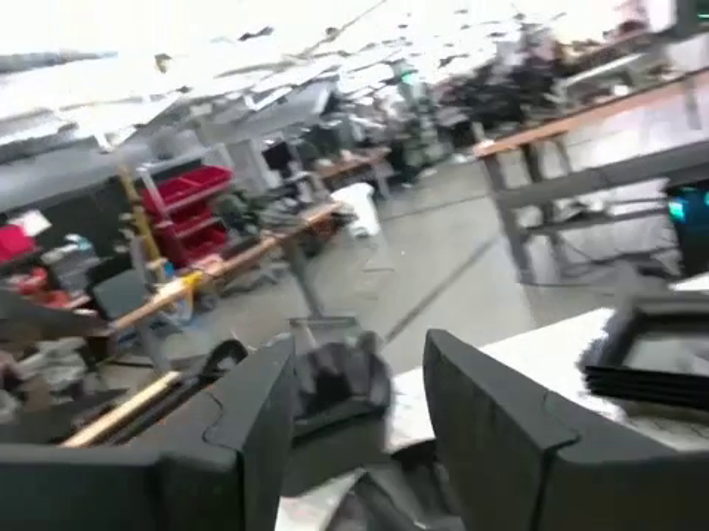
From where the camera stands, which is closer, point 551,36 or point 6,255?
point 6,255

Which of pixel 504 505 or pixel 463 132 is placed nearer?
pixel 504 505

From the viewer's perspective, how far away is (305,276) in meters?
3.449

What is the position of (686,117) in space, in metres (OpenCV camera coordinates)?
(1.495, -0.673, 2.297)

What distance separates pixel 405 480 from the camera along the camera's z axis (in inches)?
8.31

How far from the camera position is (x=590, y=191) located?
2503 millimetres

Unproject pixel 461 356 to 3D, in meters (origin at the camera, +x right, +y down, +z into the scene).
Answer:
(0.019, 0.017, 0.090)

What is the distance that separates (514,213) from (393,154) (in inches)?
129.04

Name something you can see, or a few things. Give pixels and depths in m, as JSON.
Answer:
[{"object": "plate", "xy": [417, 487], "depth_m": 0.205}]

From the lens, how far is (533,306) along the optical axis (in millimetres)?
2566

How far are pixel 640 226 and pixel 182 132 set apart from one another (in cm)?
456.7

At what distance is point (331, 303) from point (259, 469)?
3.808 metres

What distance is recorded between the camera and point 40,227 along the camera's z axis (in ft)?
13.889

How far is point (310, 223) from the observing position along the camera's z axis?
3.121m

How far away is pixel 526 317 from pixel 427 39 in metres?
4.174

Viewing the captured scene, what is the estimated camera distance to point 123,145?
5013 mm

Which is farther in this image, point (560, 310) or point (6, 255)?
point (560, 310)

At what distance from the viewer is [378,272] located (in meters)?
4.177
